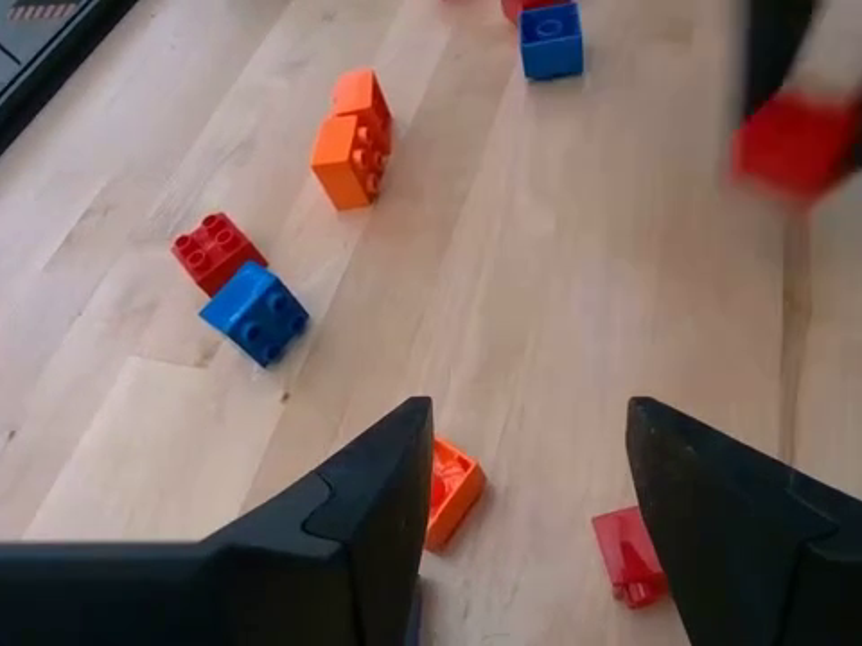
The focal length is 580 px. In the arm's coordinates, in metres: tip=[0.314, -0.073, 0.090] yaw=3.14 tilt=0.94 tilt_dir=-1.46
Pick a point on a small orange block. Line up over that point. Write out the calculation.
Small orange block: at (457, 472)
Where the gripper would land: (550, 550)
Gap right in the picture ≈ -0.028 m
Gap up in the picture ≈ 0.022 m
Picture right, in the arm's axes = (cos(yaw), sin(yaw)) = (cos(3.14), sin(3.14)) = (-1.000, 0.002)
Picture up, in the arm's axes = (-sin(yaw), cos(yaw)) = (-0.002, -1.000)
Move = gap right × picture right + gap up × picture up = -0.028 × (-1.000, 0.002) + 0.022 × (-0.002, -1.000) = (0.028, -0.022) m
Target = tip + move = (0.314, -0.073) + (0.028, -0.022) = (0.342, -0.095) m
Length of the move = √(0.028² + (-0.022)²) = 0.036 m
Lined up before moving (within 0.02 m)? 0.036 ≥ 0.02, so no
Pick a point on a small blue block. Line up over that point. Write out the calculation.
Small blue block: at (254, 311)
Where the gripper would land: (550, 550)
Gap right in the picture ≈ -0.112 m
Gap up in the picture ≈ 0.092 m
Picture right, in the arm's axes = (cos(yaw), sin(yaw)) = (cos(3.14), sin(3.14)) = (-1.000, 0.002)
Picture up, in the arm's axes = (-sin(yaw), cos(yaw)) = (-0.002, -1.000)
Move = gap right × picture right + gap up × picture up = -0.112 × (-1.000, 0.002) + 0.092 × (-0.002, -1.000) = (0.112, -0.092) m
Target = tip + move = (0.314, -0.073) + (0.112, -0.092) = (0.426, -0.165) m
Length of the move = √(0.112² + (-0.092)²) = 0.145 m
Lined up before moving (within 0.02 m)? 0.145 ≥ 0.02, so no
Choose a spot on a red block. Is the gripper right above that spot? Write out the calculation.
Red block: at (212, 250)
Where the gripper would land: (550, 550)
Gap right in the picture ≈ -0.149 m
Gap up in the picture ≈ 0.140 m
Picture right, in the arm's axes = (cos(yaw), sin(yaw)) = (cos(3.14), sin(3.14)) = (-1.000, 0.002)
Picture up, in the arm's axes = (-sin(yaw), cos(yaw)) = (-0.002, -1.000)
Move = gap right × picture right + gap up × picture up = -0.149 × (-1.000, 0.002) + 0.140 × (-0.002, -1.000) = (0.149, -0.140) m
Target = tip + move = (0.314, -0.073) + (0.149, -0.140) = (0.463, -0.213) m
Length of the move = √(0.149² + (-0.140)²) = 0.204 m
Lined up (within 0.02 m)? 0.204 ≥ 0.02, so no
